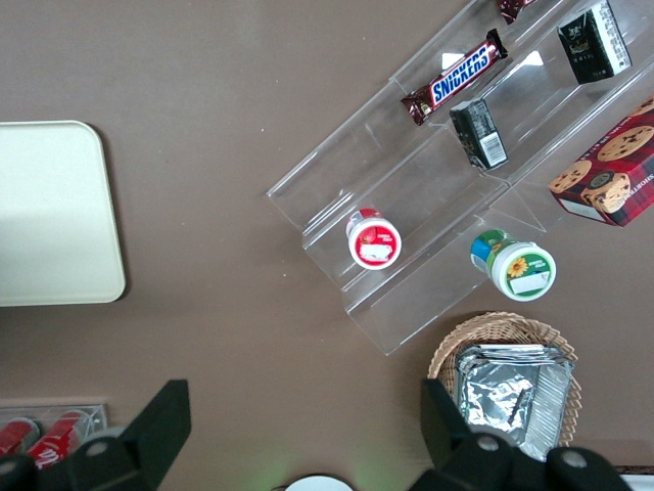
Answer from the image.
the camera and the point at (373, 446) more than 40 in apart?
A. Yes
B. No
B. No
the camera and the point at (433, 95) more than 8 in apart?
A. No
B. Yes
B. Yes
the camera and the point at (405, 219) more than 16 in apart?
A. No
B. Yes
B. Yes
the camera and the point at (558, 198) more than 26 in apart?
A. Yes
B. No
B. No
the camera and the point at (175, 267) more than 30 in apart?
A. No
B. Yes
A. No
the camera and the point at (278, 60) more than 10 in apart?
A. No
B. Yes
B. Yes
